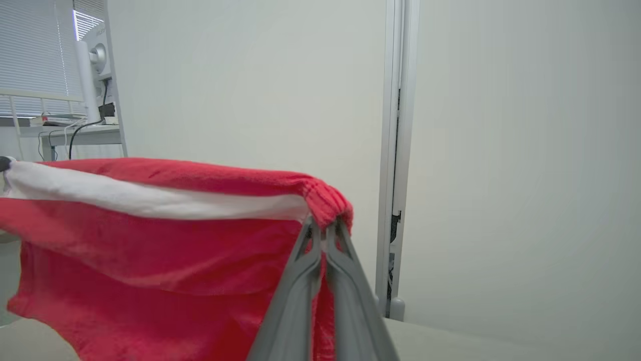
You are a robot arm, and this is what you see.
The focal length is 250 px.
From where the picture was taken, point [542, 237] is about 20 inches away.
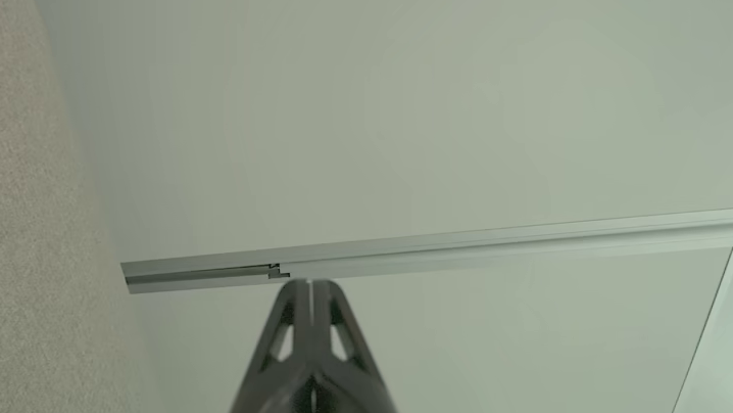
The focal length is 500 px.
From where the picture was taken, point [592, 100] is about 25 inches away.
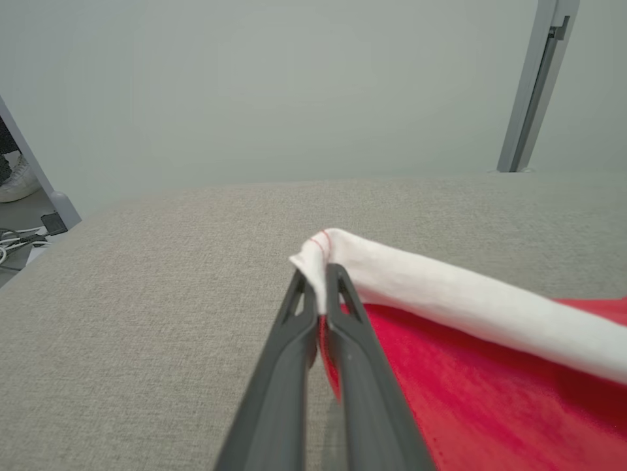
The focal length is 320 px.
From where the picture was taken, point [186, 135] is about 24 inches away.
